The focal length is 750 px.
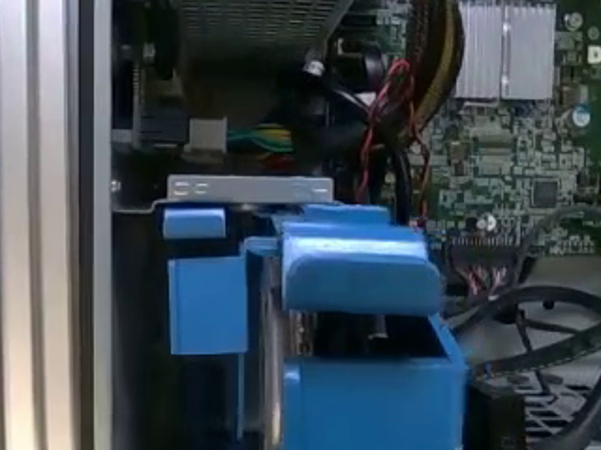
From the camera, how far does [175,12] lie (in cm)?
22.1

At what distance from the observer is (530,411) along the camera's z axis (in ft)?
1.024

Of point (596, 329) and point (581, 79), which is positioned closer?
point (596, 329)

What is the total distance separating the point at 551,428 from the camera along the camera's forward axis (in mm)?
290

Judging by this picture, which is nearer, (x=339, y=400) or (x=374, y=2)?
(x=339, y=400)

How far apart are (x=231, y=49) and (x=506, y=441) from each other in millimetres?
181

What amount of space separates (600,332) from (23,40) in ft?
0.918

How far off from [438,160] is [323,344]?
258 mm

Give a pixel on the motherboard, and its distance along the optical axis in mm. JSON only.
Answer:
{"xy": [598, 160], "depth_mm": 348}

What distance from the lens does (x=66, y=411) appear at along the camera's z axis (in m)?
0.351

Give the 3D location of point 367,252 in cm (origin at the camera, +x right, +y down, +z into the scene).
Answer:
(0.8, 0.3, 8.9)

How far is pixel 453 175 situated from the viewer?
0.341 meters

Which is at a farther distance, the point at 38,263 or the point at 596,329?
the point at 38,263

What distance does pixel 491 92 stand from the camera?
13.18 inches

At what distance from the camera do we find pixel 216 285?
0.647 feet

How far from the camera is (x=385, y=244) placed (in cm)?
9.2

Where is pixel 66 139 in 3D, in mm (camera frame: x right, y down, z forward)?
(-111, -41, 349)
